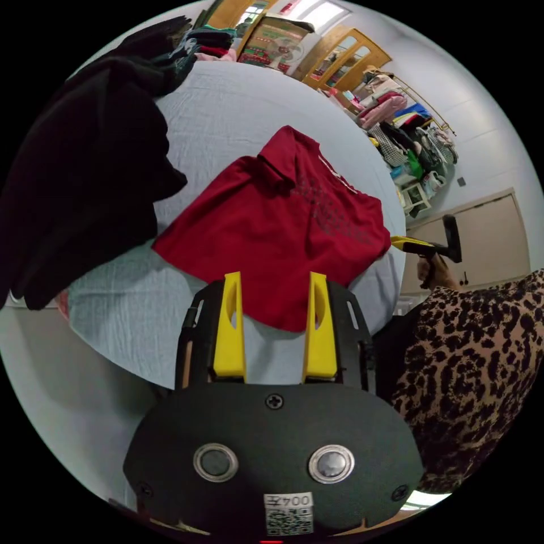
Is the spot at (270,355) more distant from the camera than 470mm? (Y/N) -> N
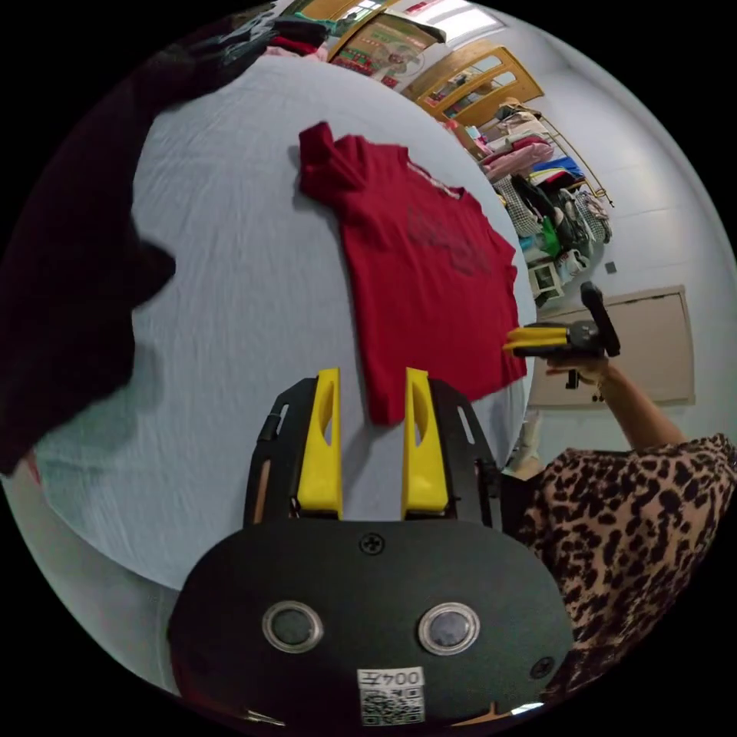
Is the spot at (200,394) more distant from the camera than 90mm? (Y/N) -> Y
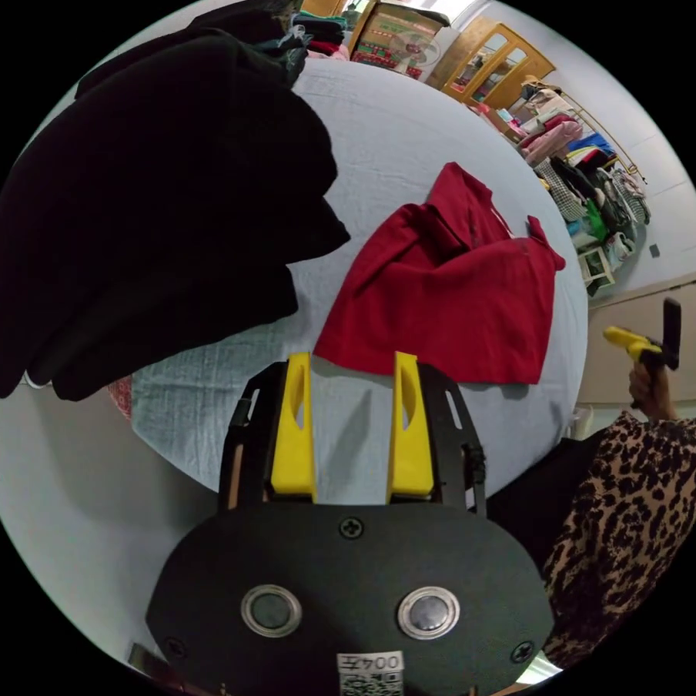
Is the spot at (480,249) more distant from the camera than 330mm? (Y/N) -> N
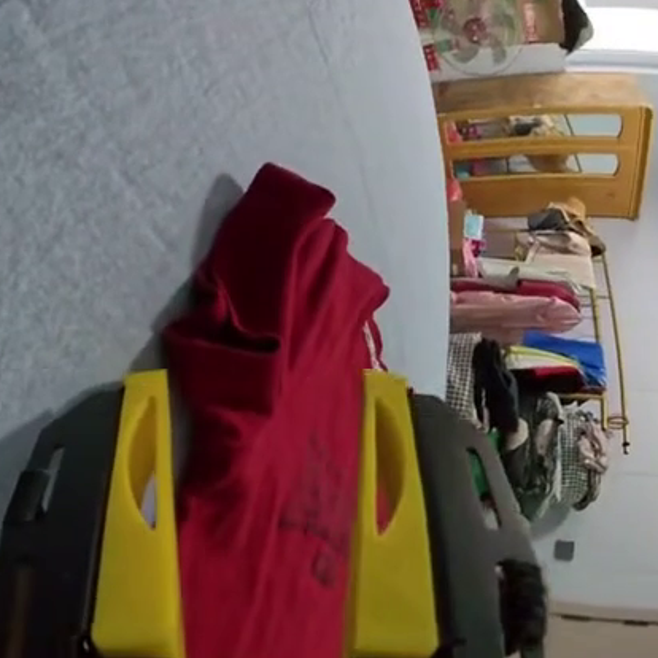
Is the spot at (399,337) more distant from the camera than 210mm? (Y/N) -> Y
